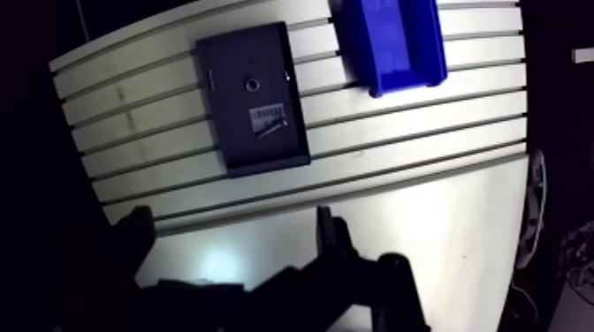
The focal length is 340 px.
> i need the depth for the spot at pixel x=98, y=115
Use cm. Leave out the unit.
48.9
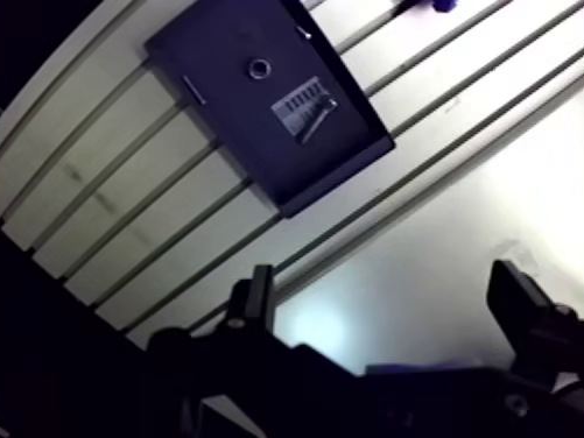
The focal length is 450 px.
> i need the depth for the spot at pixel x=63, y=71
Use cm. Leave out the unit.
36.9
